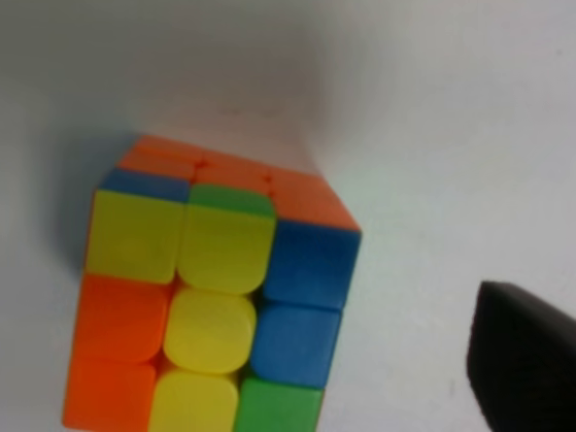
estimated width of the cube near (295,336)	1.8 cm
